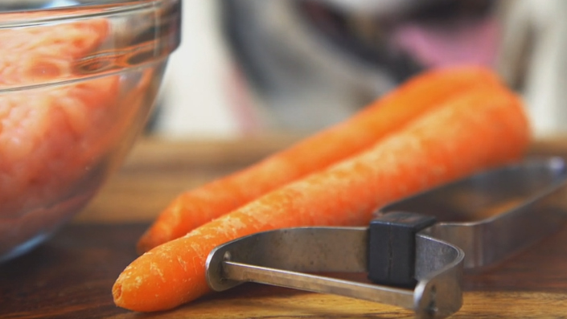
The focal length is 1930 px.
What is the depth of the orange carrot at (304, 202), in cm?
50.8
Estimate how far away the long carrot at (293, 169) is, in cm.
54.0
